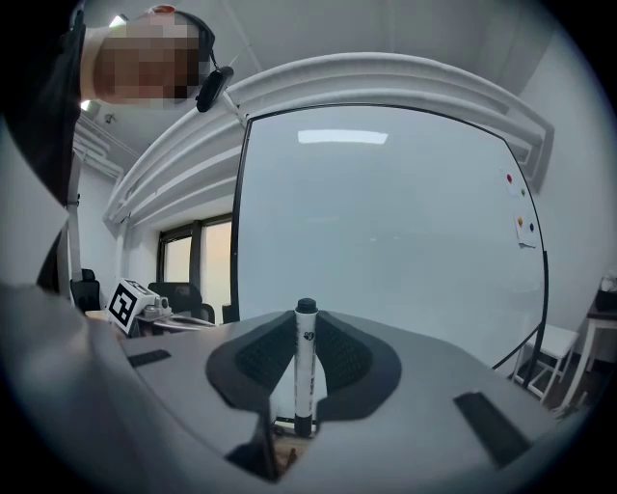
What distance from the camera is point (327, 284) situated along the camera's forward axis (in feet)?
0.917

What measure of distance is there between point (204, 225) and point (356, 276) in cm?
172.5

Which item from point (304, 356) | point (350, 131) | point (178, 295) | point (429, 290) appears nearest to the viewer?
point (304, 356)

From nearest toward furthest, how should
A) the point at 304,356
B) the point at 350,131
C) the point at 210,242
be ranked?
the point at 304,356, the point at 350,131, the point at 210,242

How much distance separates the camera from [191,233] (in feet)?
4.658

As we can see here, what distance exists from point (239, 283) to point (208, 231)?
4.869 feet

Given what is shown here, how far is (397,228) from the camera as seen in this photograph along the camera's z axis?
0.918 feet

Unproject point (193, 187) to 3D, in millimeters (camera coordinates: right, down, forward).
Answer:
(-1092, -524, 1126)

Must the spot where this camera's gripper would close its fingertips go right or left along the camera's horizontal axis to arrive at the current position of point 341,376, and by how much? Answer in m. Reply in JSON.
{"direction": "right", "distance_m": 0.027}

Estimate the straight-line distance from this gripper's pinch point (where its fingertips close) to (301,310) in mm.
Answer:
4

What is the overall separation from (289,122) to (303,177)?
22.0 centimetres

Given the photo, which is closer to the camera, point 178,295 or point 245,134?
point 245,134

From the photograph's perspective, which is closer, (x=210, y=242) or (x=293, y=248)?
(x=293, y=248)

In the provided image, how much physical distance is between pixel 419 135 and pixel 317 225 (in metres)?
0.424

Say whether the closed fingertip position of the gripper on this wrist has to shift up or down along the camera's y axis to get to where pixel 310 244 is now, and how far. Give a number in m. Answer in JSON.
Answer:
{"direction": "up", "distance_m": 0.049}

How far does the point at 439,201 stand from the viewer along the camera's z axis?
0.276 meters

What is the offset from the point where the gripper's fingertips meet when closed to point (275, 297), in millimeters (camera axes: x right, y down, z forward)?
(-61, 61, 180)

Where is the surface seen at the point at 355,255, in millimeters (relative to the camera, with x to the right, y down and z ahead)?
(95, 25, 282)

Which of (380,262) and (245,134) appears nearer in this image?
(380,262)

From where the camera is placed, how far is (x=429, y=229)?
10.62 inches

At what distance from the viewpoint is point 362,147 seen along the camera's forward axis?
1.057 ft

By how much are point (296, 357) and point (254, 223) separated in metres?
0.282

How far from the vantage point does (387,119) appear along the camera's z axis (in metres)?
0.331

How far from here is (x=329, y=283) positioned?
279 millimetres

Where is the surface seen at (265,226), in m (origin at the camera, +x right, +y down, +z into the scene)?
(-0.094, -0.037, 0.315)

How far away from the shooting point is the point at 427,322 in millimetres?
237

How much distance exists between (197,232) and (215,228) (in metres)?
0.242
